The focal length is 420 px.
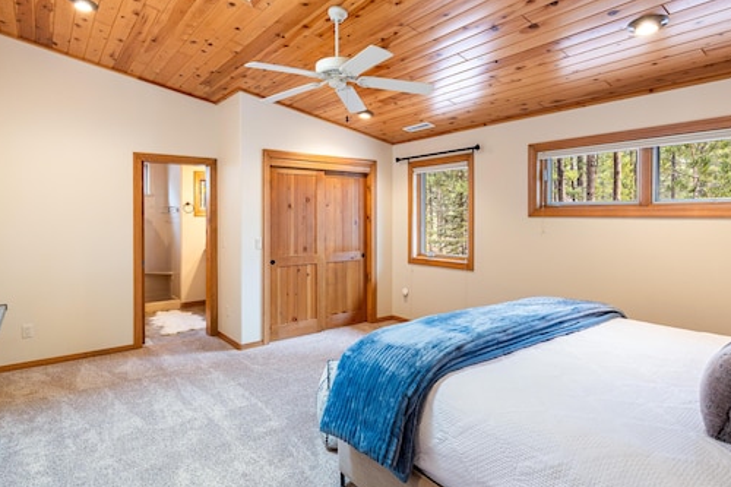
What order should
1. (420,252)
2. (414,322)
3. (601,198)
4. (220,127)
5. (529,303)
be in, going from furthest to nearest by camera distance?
1. (420,252)
2. (220,127)
3. (601,198)
4. (529,303)
5. (414,322)

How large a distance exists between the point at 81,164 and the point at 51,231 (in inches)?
26.7

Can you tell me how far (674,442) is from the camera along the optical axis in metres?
1.36

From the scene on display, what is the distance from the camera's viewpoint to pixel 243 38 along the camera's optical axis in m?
2.98

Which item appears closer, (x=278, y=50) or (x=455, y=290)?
(x=278, y=50)

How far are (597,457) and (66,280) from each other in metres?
4.33

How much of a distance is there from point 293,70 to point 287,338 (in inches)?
126

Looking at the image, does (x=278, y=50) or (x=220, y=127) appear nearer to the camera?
(x=278, y=50)

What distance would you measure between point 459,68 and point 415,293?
296 cm

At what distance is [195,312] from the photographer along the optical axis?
605cm

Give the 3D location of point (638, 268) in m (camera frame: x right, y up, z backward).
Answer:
(2.22, -0.19, -3.60)

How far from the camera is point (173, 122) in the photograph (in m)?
4.34

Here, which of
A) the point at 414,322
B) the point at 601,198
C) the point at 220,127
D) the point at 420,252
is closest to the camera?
the point at 414,322

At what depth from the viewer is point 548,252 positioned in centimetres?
413

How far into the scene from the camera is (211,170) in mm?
4648

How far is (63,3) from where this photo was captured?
2780 mm

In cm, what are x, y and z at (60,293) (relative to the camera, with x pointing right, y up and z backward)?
(-285, -46, -385)

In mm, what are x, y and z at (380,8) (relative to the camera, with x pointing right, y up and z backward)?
(89, 1418, -2480)

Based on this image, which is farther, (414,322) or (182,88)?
(182,88)

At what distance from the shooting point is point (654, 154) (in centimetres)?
354

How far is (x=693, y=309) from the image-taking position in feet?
11.0

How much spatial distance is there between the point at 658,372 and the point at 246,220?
355cm

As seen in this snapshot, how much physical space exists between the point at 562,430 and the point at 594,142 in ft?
10.1
